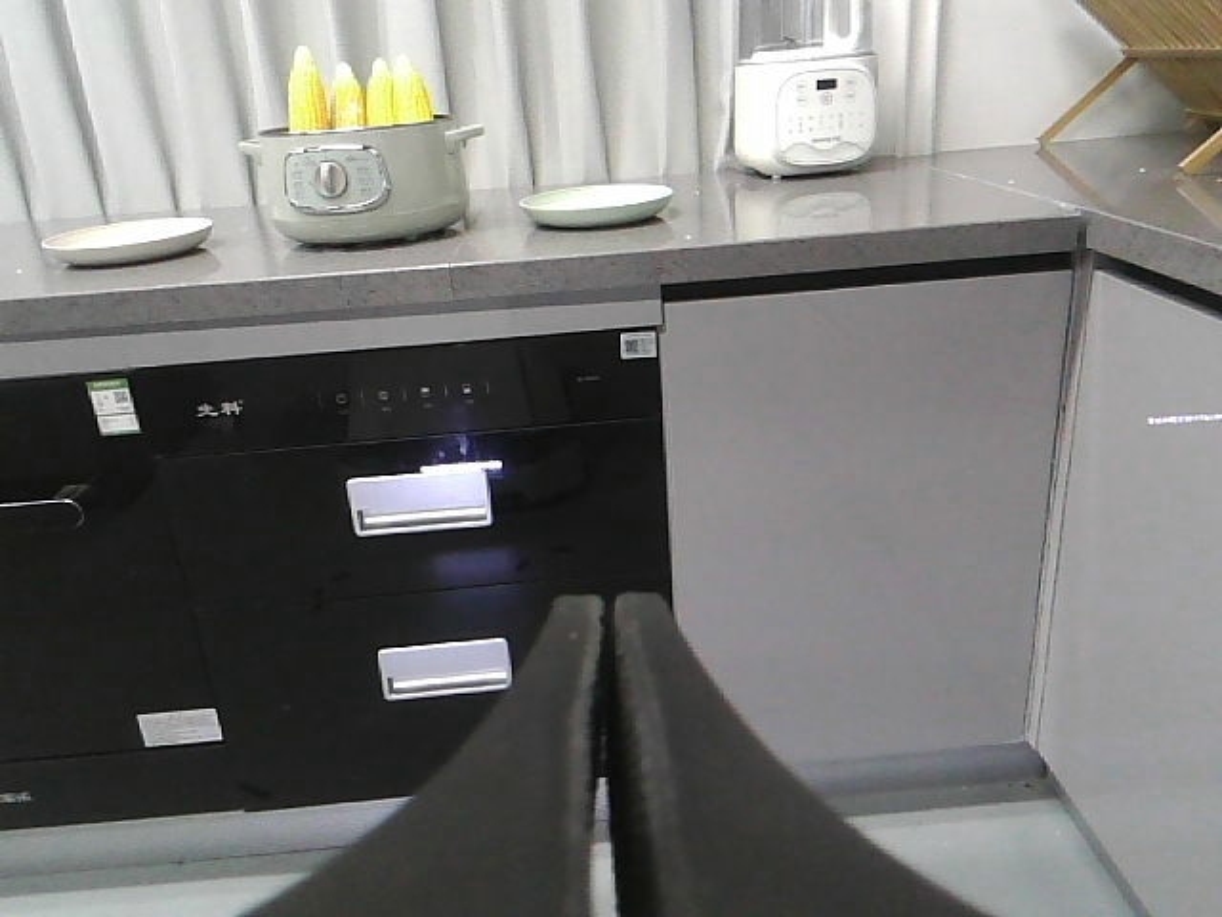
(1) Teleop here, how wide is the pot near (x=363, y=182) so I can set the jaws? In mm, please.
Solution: 122 millimetres.
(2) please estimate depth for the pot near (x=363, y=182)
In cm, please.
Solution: 109 centimetres.
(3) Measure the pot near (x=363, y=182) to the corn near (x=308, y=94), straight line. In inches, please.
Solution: 8 inches.
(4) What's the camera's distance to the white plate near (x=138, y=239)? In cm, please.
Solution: 124 centimetres.
